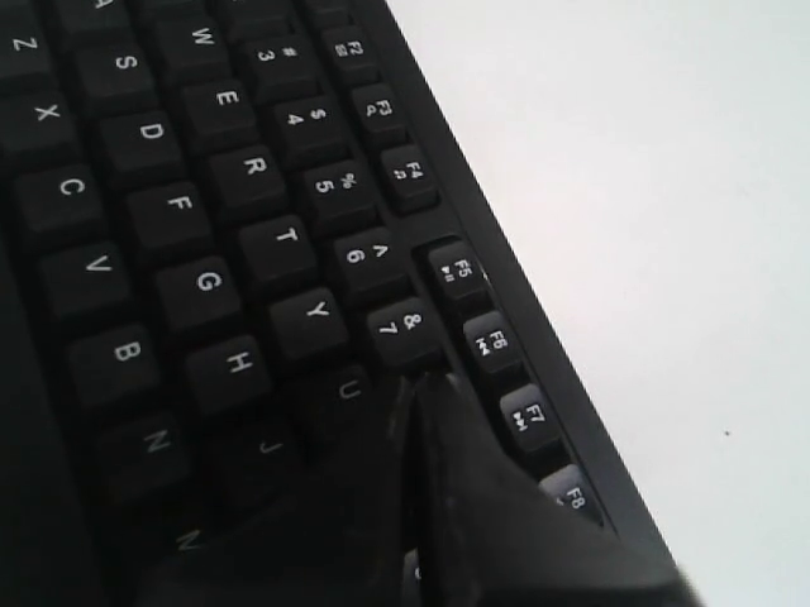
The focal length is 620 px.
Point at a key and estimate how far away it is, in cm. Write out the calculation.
Location: (114, 363)
Endpoints: (103, 334), (125, 403)
Size in pixels = sqrt((125 - 103)^2 + (403 - 334)^2) = 72 px
True size: about 1.4 cm
Distance from the camera = focal length * true size / size in pixels = 620 * 1.4 / 72 = 12.1 cm
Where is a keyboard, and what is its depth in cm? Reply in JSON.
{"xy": [251, 230], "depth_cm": 13.8}
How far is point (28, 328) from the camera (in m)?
0.12
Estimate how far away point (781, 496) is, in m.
0.19
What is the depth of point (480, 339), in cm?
14.3
